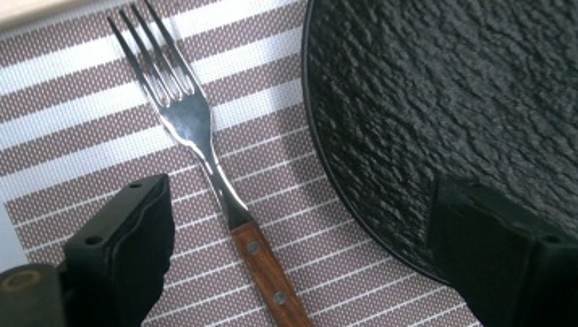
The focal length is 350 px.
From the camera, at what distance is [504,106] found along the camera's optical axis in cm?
17.7

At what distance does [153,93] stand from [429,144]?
0.434 feet

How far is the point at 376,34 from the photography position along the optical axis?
0.162m

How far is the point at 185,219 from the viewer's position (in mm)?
166

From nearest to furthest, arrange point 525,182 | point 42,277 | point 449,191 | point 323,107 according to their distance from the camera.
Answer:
point 42,277, point 449,191, point 323,107, point 525,182

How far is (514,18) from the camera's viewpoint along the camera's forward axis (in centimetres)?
17.5

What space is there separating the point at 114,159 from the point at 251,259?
0.080 m

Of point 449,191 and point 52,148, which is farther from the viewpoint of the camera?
point 52,148

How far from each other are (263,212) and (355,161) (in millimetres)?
51

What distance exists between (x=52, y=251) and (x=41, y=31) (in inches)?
3.97

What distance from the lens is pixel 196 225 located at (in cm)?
16.7

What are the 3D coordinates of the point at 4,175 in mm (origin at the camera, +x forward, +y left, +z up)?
(153, 131, -6)

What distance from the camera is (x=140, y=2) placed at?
157 mm

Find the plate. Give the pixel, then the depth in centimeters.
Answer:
(475, 81), 17.4 centimeters

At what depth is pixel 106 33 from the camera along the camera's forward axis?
15.5 centimetres

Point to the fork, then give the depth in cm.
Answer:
[204, 151], 16.5 cm

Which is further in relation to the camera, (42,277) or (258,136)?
(258,136)

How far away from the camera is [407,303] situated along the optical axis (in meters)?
0.186

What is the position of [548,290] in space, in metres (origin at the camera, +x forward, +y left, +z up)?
(0.066, -0.047, -0.023)
